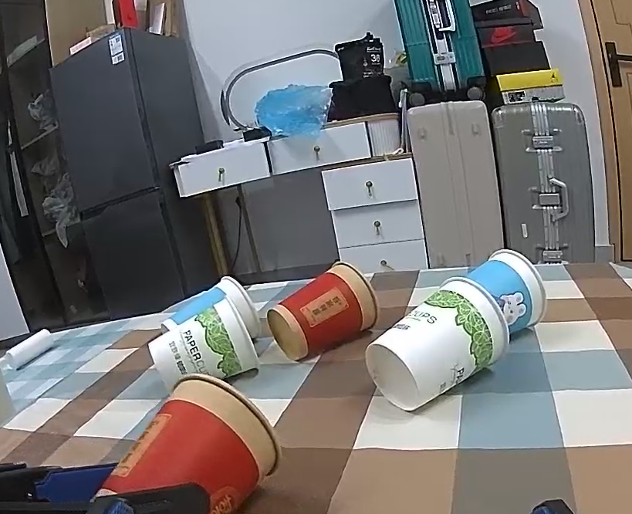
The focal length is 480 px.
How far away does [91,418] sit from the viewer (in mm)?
390

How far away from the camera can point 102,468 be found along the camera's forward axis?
209 mm

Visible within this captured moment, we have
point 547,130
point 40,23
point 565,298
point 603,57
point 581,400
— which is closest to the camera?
point 581,400

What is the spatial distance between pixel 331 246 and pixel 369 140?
0.667 meters

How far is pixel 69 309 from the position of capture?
2.453m

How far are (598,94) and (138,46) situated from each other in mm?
2058

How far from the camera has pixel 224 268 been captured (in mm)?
2312

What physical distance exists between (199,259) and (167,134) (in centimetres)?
61.7

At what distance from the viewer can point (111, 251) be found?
212.3cm

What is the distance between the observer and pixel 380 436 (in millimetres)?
282

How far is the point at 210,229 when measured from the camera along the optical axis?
2285mm

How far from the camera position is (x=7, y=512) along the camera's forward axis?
110 millimetres

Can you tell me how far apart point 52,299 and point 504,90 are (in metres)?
2.531

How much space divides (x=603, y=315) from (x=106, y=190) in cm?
210.1

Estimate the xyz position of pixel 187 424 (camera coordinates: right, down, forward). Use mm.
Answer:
(-62, 76, 207)

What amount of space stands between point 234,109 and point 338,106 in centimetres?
64.5

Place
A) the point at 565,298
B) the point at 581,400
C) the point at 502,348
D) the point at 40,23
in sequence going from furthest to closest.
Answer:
the point at 40,23 > the point at 565,298 > the point at 502,348 > the point at 581,400

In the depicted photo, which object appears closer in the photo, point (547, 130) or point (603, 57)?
point (547, 130)

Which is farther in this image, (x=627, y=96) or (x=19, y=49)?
(x=19, y=49)

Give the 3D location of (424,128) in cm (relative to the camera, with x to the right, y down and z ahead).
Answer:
(38.4, -48.2, 166.1)

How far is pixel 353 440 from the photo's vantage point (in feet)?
0.930

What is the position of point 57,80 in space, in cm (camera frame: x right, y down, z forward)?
(-124.0, -94.4, 197.8)

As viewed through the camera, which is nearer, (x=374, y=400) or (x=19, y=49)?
(x=374, y=400)
